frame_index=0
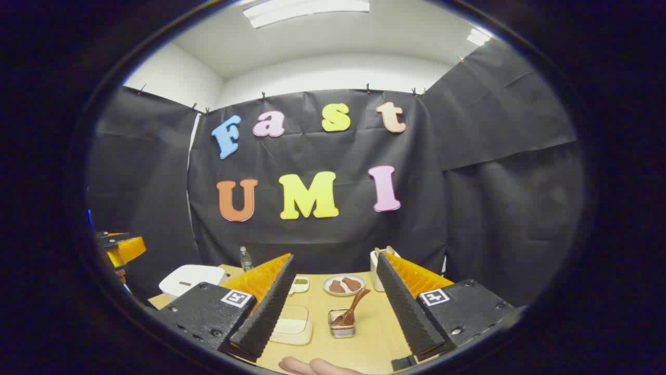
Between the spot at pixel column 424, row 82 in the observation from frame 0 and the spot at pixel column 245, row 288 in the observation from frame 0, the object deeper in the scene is the spot at pixel column 424, row 82 in the observation from frame 0.
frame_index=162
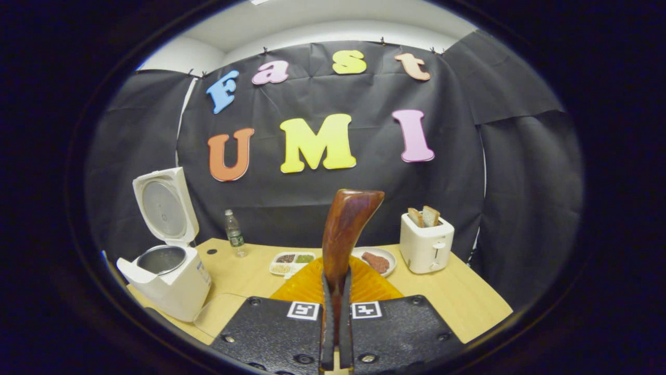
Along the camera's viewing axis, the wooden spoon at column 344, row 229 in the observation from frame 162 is four inches out.
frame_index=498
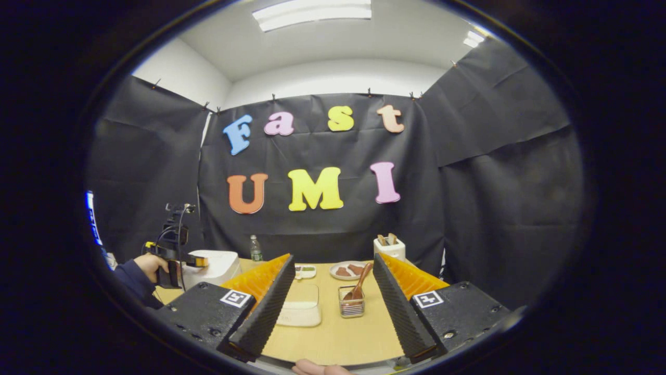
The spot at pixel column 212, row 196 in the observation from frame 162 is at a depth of thirty inches.
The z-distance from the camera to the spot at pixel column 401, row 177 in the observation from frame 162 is twenty-nine inches.
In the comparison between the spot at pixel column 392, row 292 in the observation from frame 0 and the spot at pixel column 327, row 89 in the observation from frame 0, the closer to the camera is the spot at pixel column 392, row 292 in the observation from frame 0.
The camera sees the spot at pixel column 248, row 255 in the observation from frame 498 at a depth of thirty-eight inches.
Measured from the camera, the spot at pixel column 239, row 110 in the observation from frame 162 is thirty inches away.
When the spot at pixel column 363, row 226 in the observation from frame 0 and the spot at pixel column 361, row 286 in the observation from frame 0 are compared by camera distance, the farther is the spot at pixel column 363, row 226 in the observation from frame 0.
